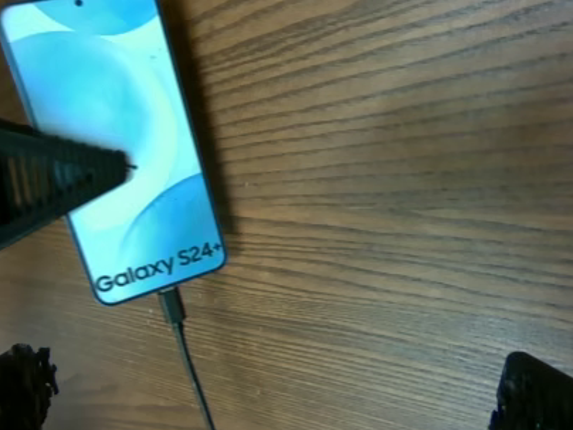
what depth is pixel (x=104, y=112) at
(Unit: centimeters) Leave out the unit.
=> 22.3
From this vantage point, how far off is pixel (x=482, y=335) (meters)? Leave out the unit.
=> 0.231
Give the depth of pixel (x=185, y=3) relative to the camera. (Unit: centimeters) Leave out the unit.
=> 24.8
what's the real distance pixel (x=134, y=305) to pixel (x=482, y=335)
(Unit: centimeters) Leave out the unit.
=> 24.1
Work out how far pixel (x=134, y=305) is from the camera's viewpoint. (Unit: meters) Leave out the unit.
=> 0.345
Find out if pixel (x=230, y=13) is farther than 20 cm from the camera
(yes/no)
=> Yes.
